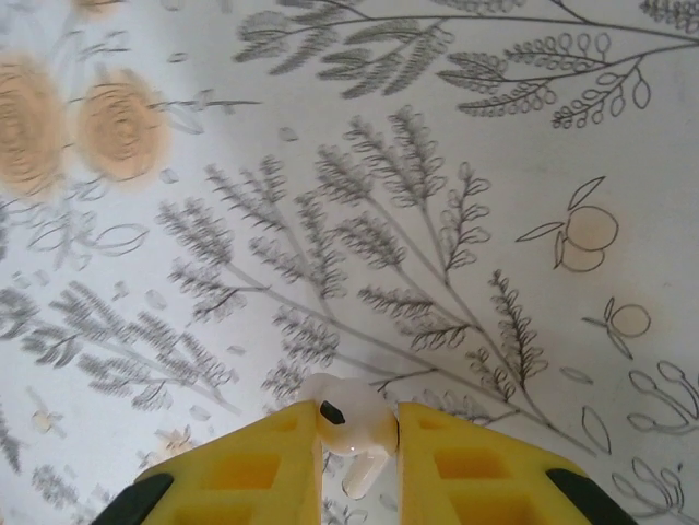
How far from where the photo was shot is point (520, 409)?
9.6 cm

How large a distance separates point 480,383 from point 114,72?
0.405ft

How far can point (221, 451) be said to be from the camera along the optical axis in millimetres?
70

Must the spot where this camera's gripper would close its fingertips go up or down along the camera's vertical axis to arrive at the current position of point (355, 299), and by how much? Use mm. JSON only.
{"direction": "up", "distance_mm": 27}

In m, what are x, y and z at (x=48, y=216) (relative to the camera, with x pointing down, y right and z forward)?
(-0.015, -0.096, 0.133)

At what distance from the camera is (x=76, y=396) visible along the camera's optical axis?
14.7 centimetres

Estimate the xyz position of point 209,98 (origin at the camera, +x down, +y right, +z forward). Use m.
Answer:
(-0.041, -0.036, 0.106)

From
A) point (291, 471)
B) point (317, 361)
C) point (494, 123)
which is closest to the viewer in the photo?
point (291, 471)

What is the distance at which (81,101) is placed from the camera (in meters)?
0.119

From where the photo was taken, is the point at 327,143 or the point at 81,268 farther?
the point at 81,268

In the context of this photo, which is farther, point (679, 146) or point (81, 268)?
point (81, 268)

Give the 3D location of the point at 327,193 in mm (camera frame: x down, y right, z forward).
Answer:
(-16, -6, 101)

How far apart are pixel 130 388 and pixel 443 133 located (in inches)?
4.87

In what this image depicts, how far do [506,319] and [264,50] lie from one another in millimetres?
82

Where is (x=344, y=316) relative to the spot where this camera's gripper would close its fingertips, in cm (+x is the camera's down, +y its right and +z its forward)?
(-2.2, -0.3, 1.3)

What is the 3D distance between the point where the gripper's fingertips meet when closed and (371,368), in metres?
0.017

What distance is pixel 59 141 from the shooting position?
0.125 meters

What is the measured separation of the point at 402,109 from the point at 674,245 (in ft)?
0.195

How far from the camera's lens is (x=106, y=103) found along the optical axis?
11.7 centimetres

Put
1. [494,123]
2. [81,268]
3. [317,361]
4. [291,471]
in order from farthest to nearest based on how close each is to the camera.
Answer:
[81,268]
[317,361]
[494,123]
[291,471]

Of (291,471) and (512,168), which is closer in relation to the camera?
(291,471)

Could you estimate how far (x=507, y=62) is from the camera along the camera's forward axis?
0.272ft

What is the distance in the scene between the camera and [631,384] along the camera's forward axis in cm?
8.8

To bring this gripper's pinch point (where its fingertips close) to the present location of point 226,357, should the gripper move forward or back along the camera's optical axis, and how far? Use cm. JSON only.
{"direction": "forward", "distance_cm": 2.8}

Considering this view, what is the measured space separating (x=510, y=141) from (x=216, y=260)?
0.079 meters

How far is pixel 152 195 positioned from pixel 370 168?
0.064 m

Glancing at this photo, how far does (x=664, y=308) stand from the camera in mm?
83
